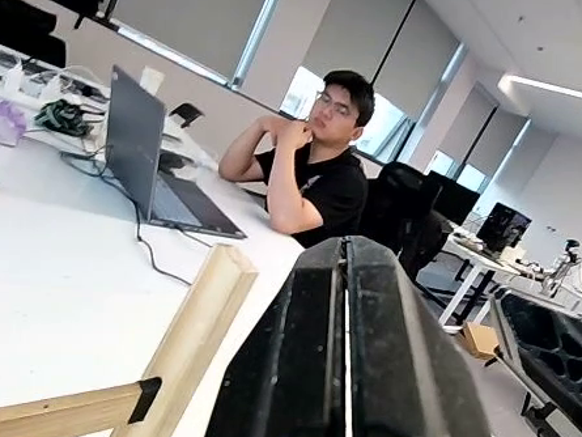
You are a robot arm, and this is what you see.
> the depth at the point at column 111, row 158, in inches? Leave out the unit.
35.1
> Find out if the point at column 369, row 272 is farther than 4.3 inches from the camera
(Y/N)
N
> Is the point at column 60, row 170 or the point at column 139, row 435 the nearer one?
point at column 139, row 435
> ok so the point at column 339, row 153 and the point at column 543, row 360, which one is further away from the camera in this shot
point at column 339, row 153
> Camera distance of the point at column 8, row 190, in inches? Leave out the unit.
26.9
